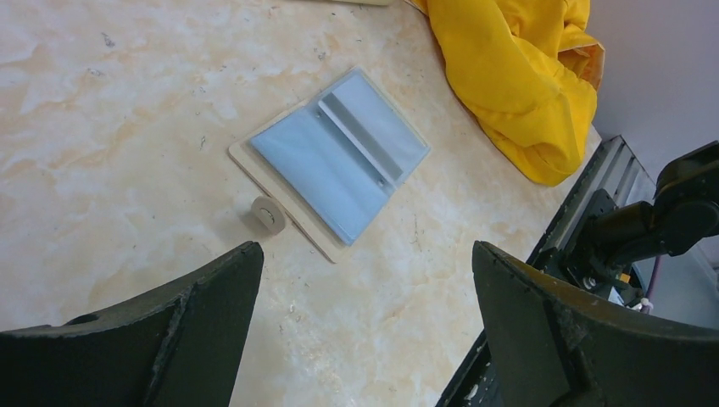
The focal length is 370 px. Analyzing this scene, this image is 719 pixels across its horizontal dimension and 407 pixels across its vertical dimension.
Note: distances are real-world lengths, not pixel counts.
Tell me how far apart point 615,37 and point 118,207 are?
0.735 metres

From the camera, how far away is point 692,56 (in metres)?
0.554

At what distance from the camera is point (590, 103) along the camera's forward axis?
0.436 meters

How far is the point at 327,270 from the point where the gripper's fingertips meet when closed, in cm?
10.0

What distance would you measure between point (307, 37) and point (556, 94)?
0.793 feet

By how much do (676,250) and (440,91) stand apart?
11.31 inches

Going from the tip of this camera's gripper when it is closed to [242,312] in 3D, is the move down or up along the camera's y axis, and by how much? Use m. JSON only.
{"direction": "down", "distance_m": 0.018}

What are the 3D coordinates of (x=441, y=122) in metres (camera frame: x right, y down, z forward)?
(0.078, -0.083, 0.375)

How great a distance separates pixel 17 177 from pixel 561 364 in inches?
9.18

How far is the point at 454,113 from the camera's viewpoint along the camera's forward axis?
1.294 feet

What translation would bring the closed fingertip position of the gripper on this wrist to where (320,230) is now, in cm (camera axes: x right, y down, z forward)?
(-3.0, -0.1, 10.0)

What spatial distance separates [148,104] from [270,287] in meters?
0.132

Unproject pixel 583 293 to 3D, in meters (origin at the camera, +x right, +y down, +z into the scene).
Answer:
(0.055, 0.023, 0.092)

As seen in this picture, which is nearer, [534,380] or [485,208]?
[534,380]

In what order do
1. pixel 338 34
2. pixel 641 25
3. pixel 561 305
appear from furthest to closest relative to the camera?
pixel 641 25, pixel 338 34, pixel 561 305

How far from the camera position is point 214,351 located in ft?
0.337

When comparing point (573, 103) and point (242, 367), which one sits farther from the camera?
point (573, 103)

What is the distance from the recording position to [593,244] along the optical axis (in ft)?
1.384

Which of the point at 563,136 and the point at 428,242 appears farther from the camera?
the point at 563,136

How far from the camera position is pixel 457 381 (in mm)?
266

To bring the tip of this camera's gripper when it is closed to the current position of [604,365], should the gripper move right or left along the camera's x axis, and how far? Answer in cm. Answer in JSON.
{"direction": "right", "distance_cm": 4.4}

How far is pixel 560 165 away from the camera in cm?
38.8

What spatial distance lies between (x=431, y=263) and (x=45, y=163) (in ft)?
0.820

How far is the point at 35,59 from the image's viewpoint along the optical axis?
195 mm

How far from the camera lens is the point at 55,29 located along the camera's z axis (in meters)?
0.207

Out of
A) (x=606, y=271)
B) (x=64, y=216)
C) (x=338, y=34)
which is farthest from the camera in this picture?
(x=606, y=271)

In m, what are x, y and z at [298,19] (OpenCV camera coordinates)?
(-0.059, -0.161, 0.318)
